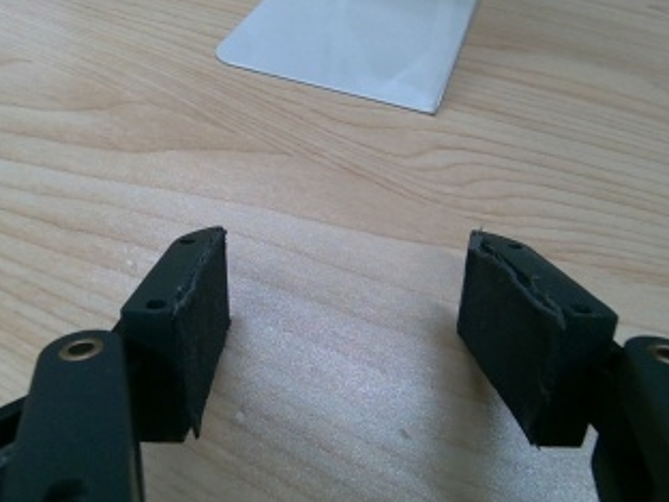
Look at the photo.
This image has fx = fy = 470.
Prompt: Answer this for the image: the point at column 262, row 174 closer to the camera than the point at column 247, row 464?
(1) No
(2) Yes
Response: (1)

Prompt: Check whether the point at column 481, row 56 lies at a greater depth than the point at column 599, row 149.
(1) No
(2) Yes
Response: (2)

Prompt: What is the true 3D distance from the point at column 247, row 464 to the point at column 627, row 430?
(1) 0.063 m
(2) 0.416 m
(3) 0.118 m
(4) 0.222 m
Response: (1)

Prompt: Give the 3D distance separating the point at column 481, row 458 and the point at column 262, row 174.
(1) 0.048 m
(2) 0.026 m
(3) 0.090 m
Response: (3)

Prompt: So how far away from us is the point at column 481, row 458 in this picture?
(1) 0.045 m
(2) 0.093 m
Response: (2)

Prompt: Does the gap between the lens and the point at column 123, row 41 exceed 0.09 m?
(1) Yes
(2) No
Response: (1)

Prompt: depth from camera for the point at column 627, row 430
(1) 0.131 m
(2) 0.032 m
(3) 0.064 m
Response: (3)

